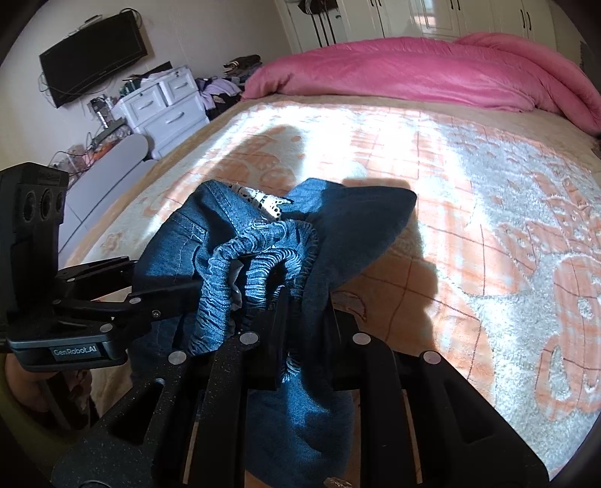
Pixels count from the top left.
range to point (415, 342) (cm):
15.0
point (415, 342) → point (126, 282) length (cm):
22.8
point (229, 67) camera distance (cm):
170.6
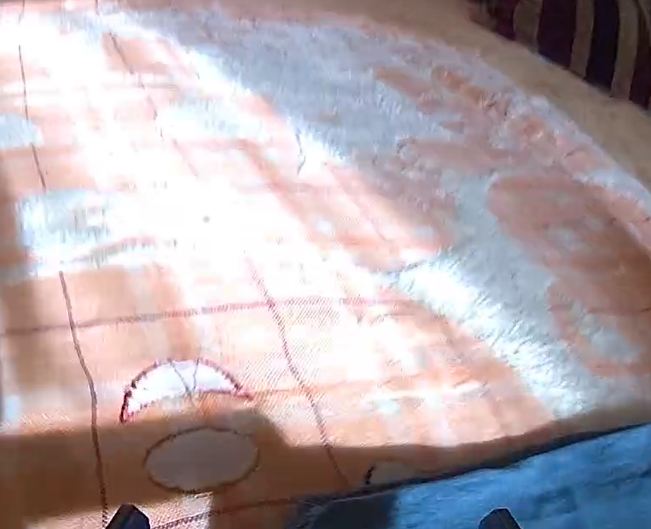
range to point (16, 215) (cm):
20.7
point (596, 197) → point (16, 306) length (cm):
42.0
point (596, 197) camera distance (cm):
40.3
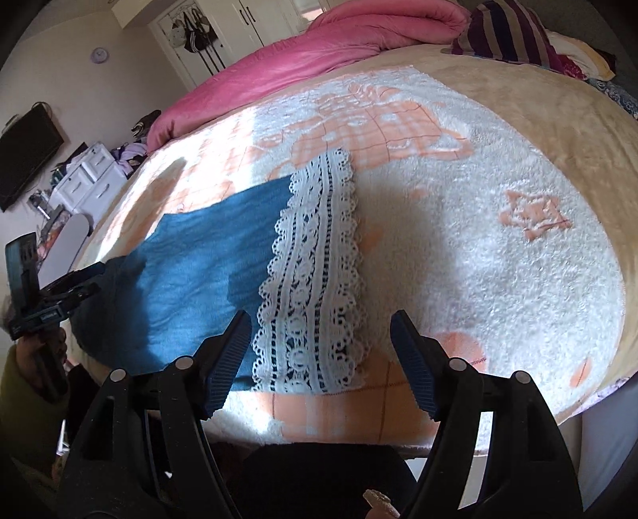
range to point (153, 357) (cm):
18.4
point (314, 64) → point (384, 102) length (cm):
57.3
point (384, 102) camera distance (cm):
32.9
